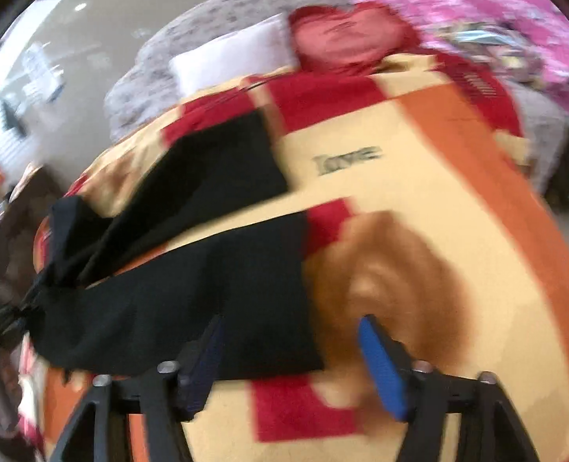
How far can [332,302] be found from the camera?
0.450 ft

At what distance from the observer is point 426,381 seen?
0.193 ft

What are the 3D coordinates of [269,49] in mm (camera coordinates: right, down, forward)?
(-50, -580, 612)

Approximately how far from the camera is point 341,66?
1.953 ft

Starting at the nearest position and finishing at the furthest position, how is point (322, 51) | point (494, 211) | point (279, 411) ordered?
point (279, 411), point (494, 211), point (322, 51)

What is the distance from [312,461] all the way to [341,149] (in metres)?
0.243

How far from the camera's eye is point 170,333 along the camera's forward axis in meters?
0.140

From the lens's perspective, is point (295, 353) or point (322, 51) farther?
point (322, 51)

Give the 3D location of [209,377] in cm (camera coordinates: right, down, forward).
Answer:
(-2.8, 5.3, 7.5)

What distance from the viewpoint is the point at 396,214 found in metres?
0.161

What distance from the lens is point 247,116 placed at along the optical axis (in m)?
0.243

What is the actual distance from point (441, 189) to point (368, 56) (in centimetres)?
62.5

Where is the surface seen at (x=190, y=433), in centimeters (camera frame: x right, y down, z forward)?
(-6.1, 12.5, 10.4)

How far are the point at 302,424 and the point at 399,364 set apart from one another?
6.7 cm

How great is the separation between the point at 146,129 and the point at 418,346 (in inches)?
21.31

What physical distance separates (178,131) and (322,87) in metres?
0.179

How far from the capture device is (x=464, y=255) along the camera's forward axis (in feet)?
0.399

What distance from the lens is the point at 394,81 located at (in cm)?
21.9

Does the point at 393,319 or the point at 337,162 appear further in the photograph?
the point at 337,162

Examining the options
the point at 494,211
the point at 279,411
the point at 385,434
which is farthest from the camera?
the point at 494,211

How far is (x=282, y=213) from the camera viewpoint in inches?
7.80

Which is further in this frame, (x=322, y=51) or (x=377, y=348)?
(x=322, y=51)

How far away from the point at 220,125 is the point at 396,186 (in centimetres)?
18.7
